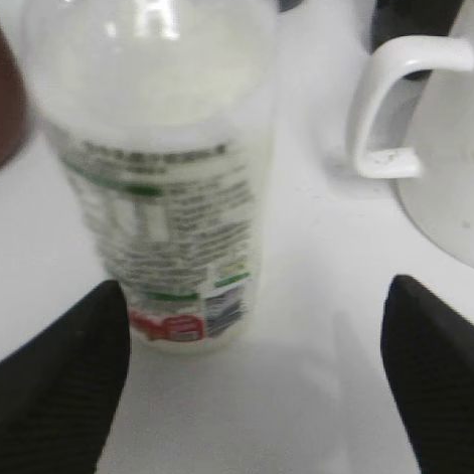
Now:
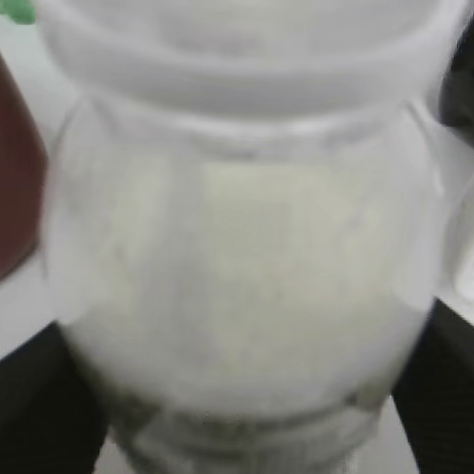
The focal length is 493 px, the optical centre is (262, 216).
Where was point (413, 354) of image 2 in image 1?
on the gripper
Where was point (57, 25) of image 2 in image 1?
out of view
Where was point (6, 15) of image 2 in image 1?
out of view
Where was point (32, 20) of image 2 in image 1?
out of view
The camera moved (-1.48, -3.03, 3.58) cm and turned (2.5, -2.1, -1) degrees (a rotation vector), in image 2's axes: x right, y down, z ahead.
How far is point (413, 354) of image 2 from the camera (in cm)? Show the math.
Match in image 1: it moves with the camera, so can't triangulate
Estimated depth ~ 10.2 cm
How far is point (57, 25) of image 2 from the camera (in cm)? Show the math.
Match in image 1: out of view, so can't triangulate
Estimated depth ~ 30.1 cm
